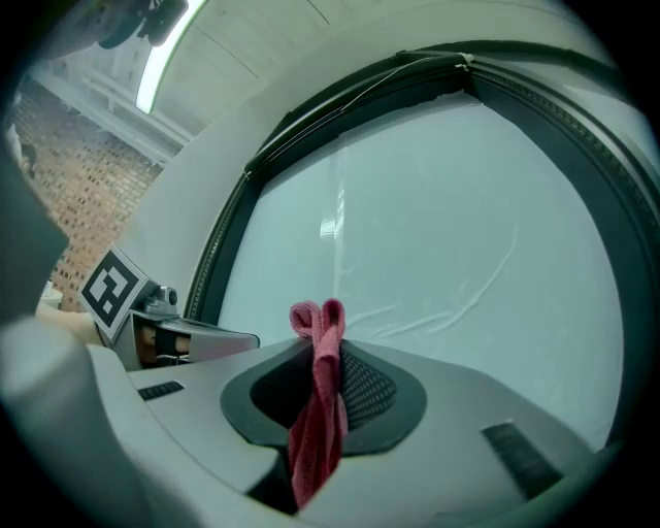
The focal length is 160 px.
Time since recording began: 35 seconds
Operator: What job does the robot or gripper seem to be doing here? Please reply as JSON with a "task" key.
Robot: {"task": "handling a pinkish-red cloth"}
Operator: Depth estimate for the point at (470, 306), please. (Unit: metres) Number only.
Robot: 0.124
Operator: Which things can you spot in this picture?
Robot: I can see a pinkish-red cloth, a pale gripper with a dark tip, a black-and-white square marker, a pale surface with a dark frame, bricks and a strip light.
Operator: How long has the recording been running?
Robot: 35 seconds
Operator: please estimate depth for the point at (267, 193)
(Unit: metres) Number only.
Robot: 0.560
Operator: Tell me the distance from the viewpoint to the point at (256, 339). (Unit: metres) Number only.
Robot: 0.156
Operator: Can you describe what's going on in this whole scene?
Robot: A fisheye camera looks along a pale gripper or robot wrist with a dark fingertip and a pinkish-red cloth at it. Behind it is a large pale, shiny surface with a dark frame, and a black-and-white square marker is off to the left. A brick surface and a bright strip light are visible toward the upper left.
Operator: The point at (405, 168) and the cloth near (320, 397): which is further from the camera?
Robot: point at (405, 168)
